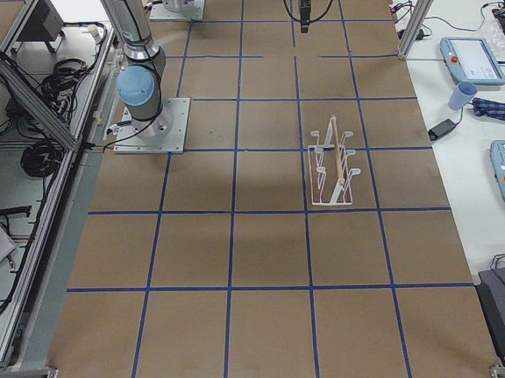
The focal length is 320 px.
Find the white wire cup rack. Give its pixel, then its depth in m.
(332, 179), 1.118 m
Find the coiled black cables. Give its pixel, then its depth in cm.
(43, 157), 199.0 cm
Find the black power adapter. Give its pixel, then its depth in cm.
(434, 132), 127.4 cm
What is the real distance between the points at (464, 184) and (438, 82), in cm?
51.0
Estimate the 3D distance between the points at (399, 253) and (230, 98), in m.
0.84
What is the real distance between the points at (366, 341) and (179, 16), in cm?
153.7
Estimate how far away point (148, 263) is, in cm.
97.9
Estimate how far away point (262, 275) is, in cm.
96.3
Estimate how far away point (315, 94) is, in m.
1.31
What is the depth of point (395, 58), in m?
1.40
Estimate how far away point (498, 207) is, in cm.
114.3
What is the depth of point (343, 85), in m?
1.33
